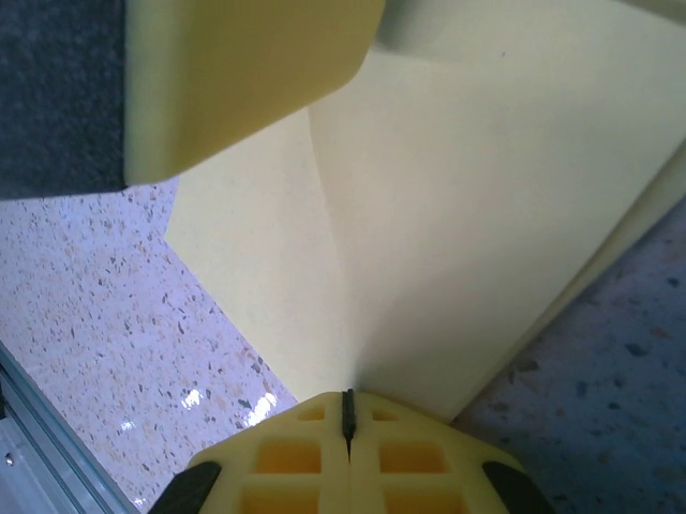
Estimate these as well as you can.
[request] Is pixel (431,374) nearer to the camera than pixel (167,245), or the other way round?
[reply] pixel (431,374)
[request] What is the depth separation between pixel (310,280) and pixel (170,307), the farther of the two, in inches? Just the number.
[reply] 1.7
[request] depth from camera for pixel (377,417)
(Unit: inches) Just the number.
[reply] 3.1
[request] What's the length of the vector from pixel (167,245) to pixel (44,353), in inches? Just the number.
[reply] 6.2
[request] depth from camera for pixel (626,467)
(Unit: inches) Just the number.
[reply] 2.5
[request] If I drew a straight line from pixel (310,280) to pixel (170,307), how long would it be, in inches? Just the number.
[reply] 2.6
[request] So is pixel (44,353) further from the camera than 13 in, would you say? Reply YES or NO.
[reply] NO
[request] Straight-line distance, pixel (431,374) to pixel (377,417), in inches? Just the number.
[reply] 0.5
